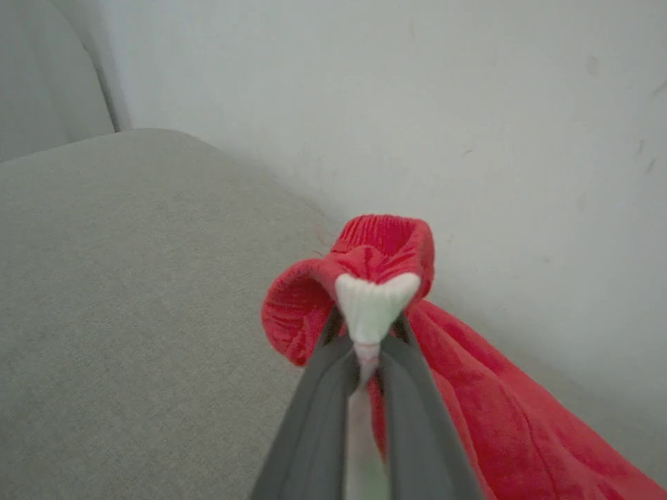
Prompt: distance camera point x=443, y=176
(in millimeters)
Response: 453 mm

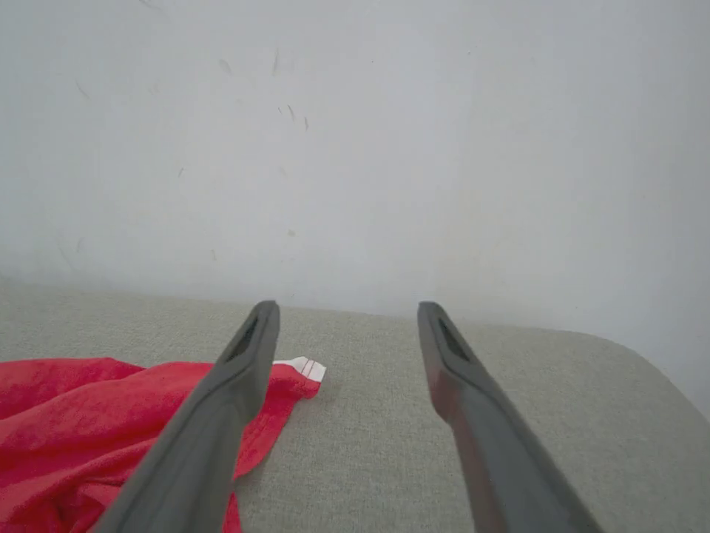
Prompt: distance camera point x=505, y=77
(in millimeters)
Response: 408 mm

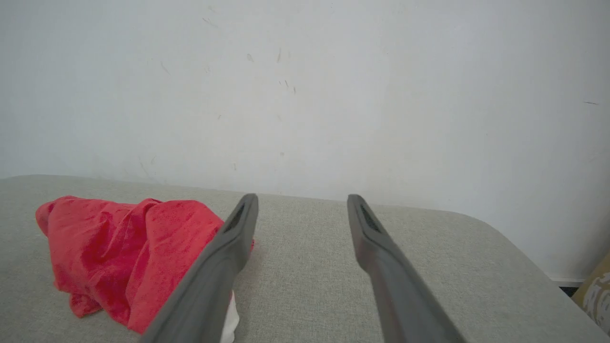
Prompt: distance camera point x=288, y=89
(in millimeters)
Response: 515 mm

